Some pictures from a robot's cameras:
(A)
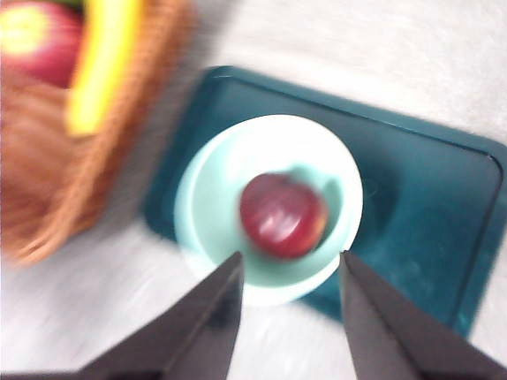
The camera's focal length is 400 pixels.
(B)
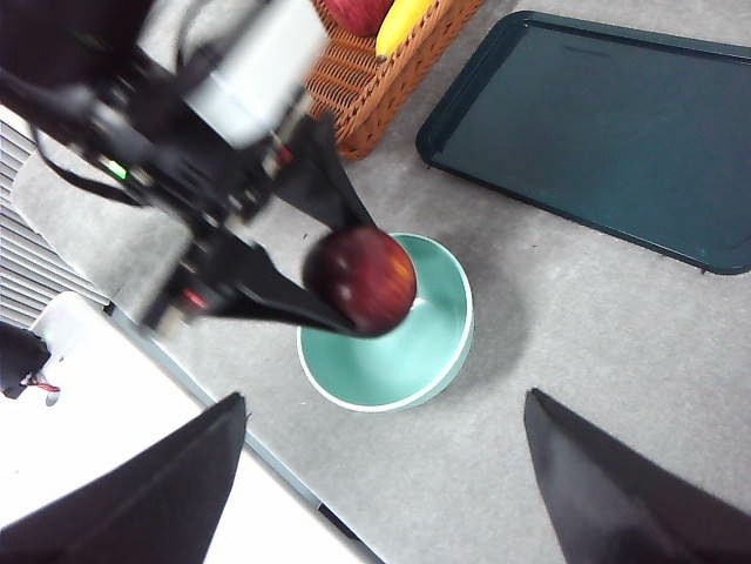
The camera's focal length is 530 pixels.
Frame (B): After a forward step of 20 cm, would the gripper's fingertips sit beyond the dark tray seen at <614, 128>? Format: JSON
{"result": false}
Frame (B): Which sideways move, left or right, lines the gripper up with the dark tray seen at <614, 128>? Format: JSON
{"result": "right"}
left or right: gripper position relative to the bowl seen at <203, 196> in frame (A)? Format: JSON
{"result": "right"}
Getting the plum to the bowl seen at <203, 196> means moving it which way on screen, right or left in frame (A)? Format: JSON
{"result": "left"}
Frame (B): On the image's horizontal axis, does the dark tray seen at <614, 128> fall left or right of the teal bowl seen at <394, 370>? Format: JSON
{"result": "right"}
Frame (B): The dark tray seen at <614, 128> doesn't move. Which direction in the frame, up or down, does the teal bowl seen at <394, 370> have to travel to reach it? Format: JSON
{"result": "up"}
